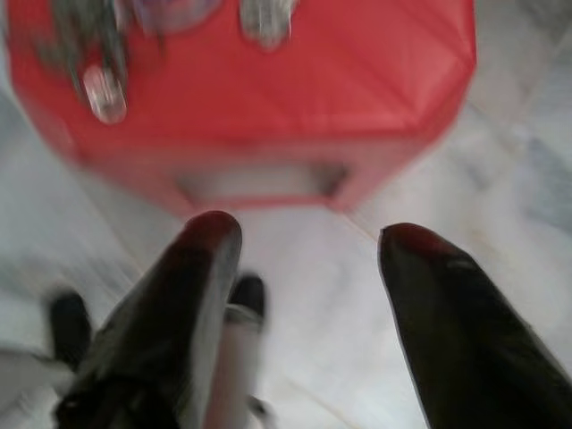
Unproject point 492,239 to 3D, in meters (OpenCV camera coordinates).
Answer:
(0.372, 0.054, 0.642)

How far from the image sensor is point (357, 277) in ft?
2.034

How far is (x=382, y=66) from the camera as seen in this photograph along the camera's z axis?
0.201 meters

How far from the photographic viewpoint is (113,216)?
605 millimetres

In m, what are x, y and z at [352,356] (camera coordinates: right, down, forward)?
(0.116, 0.252, 0.614)

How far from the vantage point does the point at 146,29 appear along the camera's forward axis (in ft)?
0.637

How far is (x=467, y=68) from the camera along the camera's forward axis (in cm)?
21.0

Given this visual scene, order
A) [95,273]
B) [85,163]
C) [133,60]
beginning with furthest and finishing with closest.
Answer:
[95,273] → [85,163] → [133,60]

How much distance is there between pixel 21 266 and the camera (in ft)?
1.967

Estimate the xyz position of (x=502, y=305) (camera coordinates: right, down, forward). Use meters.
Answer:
(0.039, 0.017, 0.063)

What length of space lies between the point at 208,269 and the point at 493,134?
28.08 inches

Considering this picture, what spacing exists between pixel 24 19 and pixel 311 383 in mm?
610

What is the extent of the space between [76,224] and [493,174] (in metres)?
0.735

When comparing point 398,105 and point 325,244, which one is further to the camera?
point 325,244

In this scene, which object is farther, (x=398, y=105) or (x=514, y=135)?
(x=514, y=135)

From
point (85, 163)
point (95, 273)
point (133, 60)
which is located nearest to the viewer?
point (133, 60)

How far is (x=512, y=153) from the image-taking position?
64.9 centimetres

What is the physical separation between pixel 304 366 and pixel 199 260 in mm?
603

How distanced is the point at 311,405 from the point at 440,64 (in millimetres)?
587

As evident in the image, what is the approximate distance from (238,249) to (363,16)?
0.163 m

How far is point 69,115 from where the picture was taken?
194mm

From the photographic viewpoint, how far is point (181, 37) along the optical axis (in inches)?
7.64
